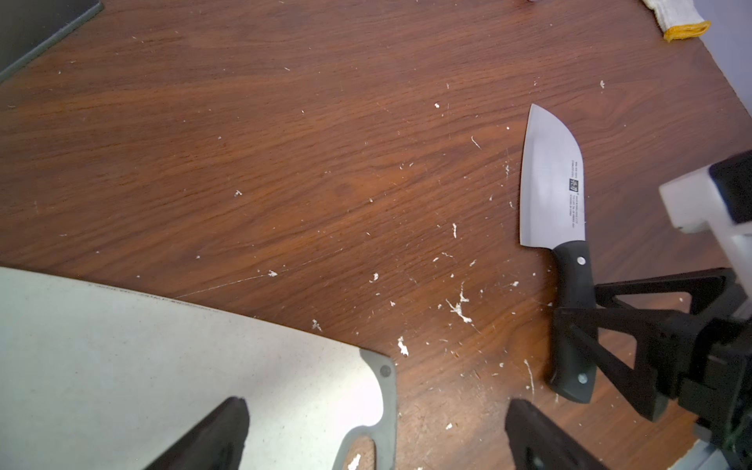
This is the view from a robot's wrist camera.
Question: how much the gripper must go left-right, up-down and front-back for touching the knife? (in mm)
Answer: right 176; up 21; forward 197

